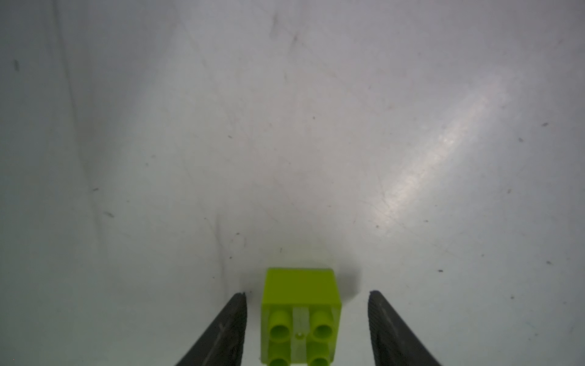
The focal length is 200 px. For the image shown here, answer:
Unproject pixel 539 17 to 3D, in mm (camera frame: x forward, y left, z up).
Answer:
(69, -79, 52)

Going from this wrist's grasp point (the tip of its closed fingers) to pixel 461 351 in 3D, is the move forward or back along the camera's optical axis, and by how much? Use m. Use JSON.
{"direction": "forward", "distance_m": 0.020}

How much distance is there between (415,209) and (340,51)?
6.4 cm

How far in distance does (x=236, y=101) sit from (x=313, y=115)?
0.087ft

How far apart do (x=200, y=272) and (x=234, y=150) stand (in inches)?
2.02

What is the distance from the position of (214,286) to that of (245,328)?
0.024 meters

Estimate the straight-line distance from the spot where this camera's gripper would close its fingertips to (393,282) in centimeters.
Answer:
4.3

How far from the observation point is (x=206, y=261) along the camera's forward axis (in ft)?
0.279

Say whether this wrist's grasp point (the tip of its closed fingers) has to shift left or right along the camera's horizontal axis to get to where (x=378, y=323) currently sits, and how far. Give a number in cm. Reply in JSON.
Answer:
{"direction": "right", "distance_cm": 2.8}

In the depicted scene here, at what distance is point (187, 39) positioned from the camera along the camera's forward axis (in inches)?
2.48

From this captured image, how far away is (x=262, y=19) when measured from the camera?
0.063 metres

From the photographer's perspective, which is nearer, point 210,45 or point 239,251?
point 210,45

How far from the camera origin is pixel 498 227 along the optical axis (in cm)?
9.2

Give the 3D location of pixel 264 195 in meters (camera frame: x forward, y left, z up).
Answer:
(0.079, 0.015, -0.004)

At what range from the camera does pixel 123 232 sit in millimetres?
79

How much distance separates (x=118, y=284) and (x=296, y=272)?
74mm

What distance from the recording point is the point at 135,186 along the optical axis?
75 mm

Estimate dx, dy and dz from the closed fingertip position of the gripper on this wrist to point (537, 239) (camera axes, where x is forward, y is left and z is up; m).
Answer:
(0.001, -0.111, 0.026)

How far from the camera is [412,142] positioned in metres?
0.078

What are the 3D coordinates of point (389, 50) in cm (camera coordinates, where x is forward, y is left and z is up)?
(6.8, -2.9, 4.1)

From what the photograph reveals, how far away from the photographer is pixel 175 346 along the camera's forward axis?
0.315 feet

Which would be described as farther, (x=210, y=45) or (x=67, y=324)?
(x=67, y=324)

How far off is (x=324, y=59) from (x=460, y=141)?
5.9 cm

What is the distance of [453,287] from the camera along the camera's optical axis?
0.100m

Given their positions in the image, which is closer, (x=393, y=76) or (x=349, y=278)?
(x=393, y=76)
